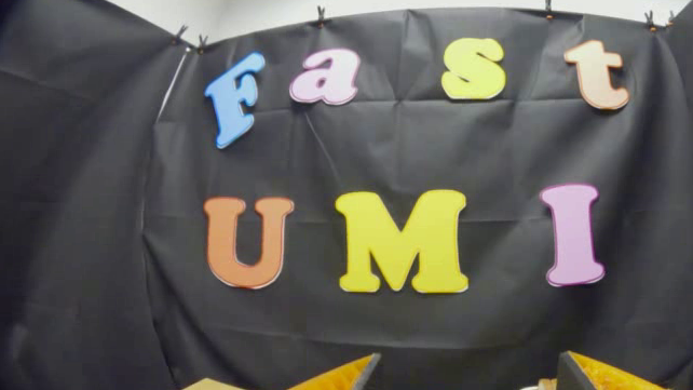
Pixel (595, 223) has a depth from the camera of 689 millimeters.
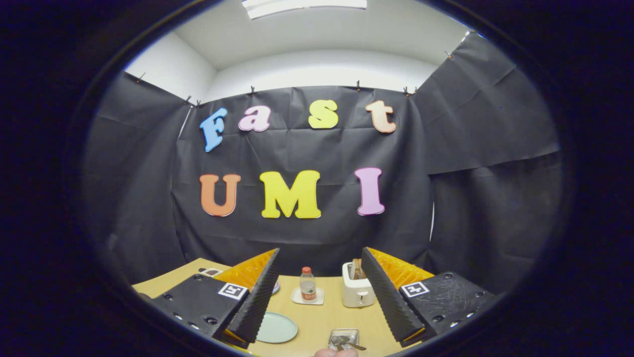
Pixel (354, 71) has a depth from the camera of 1006 millimeters.
